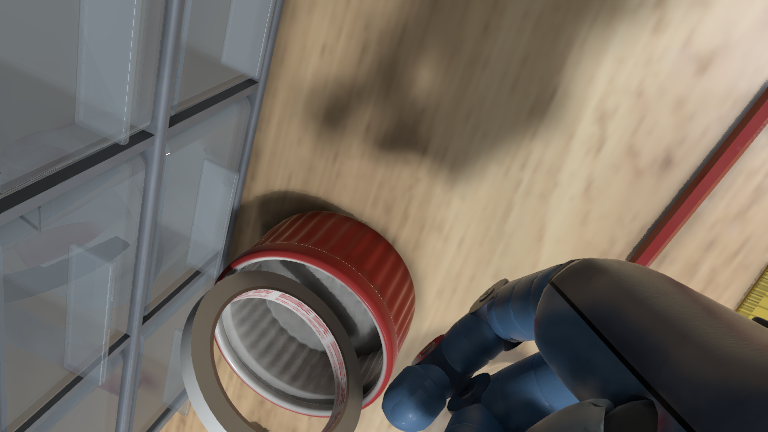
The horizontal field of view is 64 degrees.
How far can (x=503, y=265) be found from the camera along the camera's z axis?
280mm

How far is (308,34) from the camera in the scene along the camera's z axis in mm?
262

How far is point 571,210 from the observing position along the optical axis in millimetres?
259

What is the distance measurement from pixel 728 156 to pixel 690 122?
0.71 inches

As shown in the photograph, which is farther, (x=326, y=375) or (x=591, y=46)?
(x=326, y=375)

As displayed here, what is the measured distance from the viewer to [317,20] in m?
0.26

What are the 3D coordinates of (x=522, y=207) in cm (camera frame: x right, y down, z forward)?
(5.9, -0.4, 26.5)

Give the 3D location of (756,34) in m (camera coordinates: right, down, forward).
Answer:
(0.127, -0.062, 0.211)

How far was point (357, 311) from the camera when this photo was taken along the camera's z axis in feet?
1.01

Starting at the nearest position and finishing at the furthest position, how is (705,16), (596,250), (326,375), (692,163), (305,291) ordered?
(705,16), (692,163), (596,250), (305,291), (326,375)

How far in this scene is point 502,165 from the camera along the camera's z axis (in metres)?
0.26

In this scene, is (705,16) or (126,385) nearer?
(705,16)

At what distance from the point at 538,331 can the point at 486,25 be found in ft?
0.53

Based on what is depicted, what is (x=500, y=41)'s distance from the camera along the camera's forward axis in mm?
238

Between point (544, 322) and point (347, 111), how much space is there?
0.18 metres

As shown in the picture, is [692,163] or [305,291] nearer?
[692,163]

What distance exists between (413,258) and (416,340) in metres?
0.05

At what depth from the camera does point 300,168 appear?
292 mm

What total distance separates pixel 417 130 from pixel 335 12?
0.194ft

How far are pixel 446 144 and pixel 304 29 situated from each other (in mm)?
77

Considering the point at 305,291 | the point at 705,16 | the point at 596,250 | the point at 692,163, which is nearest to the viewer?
the point at 705,16

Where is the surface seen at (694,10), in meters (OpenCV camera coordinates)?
(0.107, -0.071, 0.214)

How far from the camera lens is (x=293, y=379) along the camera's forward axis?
30.8 cm
